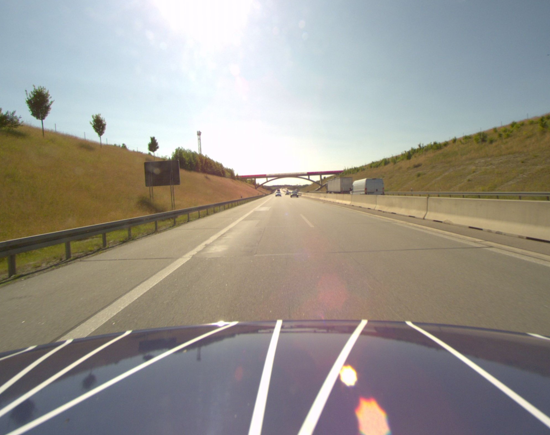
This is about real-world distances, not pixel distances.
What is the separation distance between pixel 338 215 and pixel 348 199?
30.9ft

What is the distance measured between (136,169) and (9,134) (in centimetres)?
1229

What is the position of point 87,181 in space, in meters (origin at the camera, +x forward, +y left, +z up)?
(19.59, 14.51, 2.89)

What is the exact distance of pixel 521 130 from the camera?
3797 centimetres

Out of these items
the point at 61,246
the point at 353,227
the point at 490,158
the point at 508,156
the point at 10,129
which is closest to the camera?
the point at 61,246

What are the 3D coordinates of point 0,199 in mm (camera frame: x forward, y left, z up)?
(12090, 12891, 884)

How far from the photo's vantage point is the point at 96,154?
2923cm

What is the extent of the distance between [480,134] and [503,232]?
55.1m

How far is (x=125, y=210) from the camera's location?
18.0 m

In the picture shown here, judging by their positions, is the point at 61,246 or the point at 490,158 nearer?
the point at 61,246

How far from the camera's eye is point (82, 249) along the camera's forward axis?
8572 millimetres

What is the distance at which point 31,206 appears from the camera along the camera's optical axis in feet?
40.0

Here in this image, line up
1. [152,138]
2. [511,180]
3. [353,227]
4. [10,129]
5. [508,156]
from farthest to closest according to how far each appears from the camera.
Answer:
1. [152,138]
2. [508,156]
3. [511,180]
4. [10,129]
5. [353,227]

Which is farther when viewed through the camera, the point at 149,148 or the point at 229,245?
the point at 149,148

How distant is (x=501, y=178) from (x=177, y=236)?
121ft

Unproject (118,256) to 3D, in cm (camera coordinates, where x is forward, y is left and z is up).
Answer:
(728, 439, -105)

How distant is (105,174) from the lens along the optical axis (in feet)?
77.8

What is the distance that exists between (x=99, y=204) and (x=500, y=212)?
65.8ft

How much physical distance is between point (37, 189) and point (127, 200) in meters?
5.44

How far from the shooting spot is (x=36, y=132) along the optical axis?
26560mm

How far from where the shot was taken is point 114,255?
7.37 m

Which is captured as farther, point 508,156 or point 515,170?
point 508,156

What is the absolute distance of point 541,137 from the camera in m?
32.6
